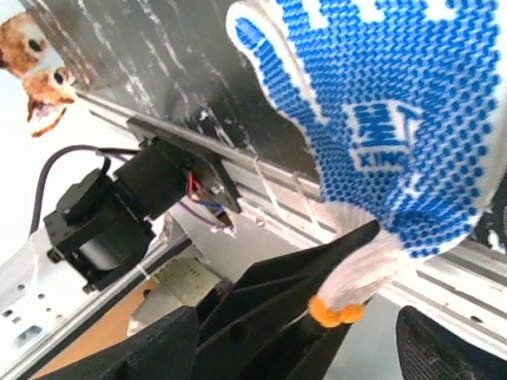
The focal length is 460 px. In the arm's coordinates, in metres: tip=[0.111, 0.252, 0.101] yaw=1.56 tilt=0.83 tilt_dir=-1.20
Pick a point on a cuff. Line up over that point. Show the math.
Cuff: at (342, 306)
Spot straight below the gripper: (418, 202)
Gap right in the picture ≈ 0.002 m
Gap up in the picture ≈ -0.032 m
Picture right, in the arm's axes = (cos(yaw), sin(yaw)) = (cos(1.56), sin(1.56)) = (0.011, 1.000)
Picture up, in the arm's axes = (-sin(yaw), cos(yaw)) = (-1.000, 0.011)
Move = gap right * picture right + gap up * picture up = 0.002 * (0.011, 1.000) + (-0.032) * (-1.000, 0.011) = (0.032, 0.002) m
Goal = tip + move = (0.111, 0.252) + (0.032, 0.002) = (0.143, 0.254) m
Length of the move = sqrt(0.032^2 + 0.002^2) = 0.032 m
Lined up before the move (within 0.02 m)? 0.032 >= 0.02, so no
